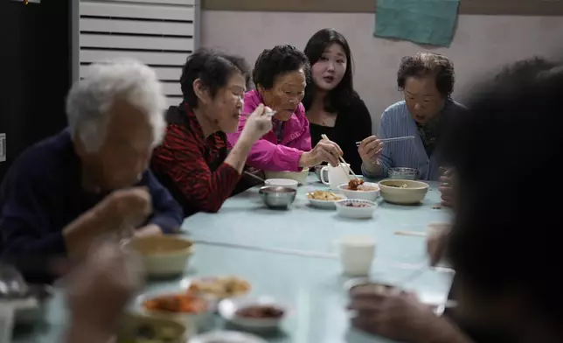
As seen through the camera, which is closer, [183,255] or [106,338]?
[106,338]

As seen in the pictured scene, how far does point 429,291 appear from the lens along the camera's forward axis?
1641mm

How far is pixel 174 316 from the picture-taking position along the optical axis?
1.28 metres

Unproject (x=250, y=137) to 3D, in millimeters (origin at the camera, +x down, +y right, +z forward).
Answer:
(-133, -123, 2510)

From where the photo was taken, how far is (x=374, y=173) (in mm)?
3373

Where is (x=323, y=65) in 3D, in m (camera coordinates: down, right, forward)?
(-0.68, 0.26, 4.04)

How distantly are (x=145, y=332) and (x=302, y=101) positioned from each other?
307 centimetres

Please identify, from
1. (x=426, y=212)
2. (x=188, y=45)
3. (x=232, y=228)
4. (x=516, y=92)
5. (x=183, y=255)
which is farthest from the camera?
(x=188, y=45)

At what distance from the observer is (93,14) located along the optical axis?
408 centimetres

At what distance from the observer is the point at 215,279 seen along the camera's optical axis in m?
1.53

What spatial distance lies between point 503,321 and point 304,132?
9.33 feet

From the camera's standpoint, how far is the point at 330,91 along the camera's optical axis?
4125 millimetres

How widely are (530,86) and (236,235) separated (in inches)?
57.6

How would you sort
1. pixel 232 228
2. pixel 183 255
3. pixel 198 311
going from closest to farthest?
pixel 198 311 < pixel 183 255 < pixel 232 228

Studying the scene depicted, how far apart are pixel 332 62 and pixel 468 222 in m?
3.39

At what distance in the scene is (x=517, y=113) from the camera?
699 millimetres

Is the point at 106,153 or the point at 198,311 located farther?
the point at 106,153

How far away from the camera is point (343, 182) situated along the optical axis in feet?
9.76

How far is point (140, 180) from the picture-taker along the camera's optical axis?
6.31 ft

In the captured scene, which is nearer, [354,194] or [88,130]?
[88,130]

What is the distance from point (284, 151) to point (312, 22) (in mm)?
1564

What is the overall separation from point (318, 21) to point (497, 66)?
3455 mm

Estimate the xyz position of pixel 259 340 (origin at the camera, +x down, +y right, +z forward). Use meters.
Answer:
(0.32, -0.04, 1.21)
